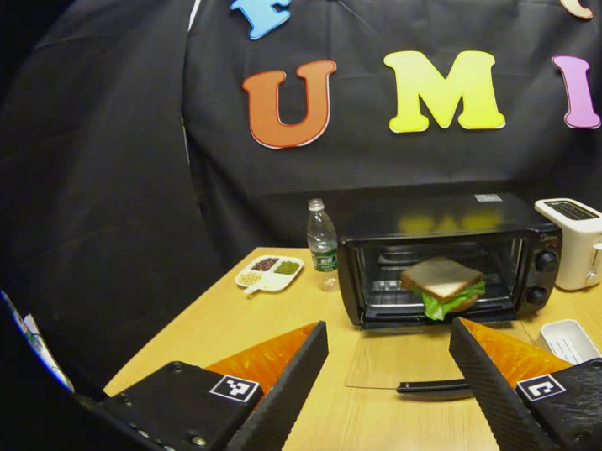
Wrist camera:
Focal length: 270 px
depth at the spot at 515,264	28 centimeters.
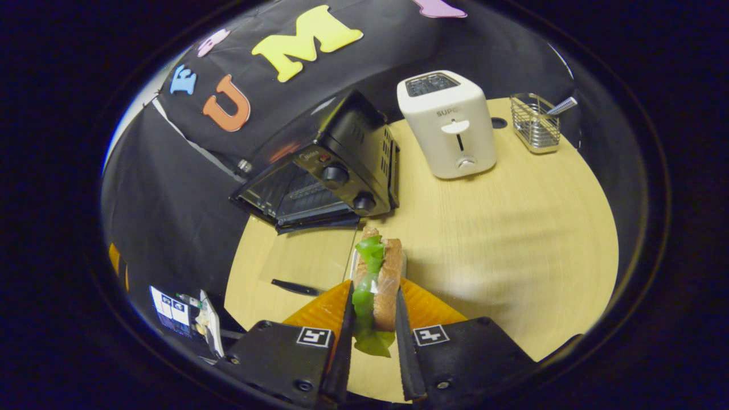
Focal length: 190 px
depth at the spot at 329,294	11 centimeters.
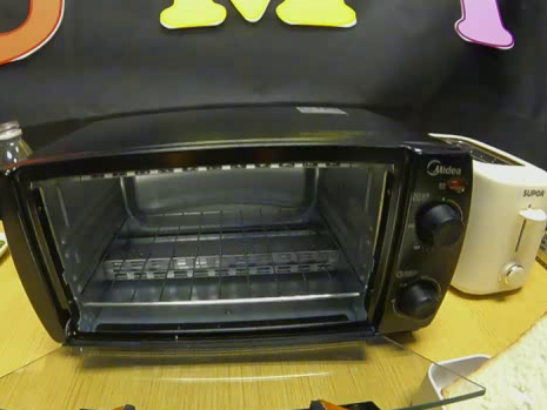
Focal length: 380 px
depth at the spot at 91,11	50 centimeters.
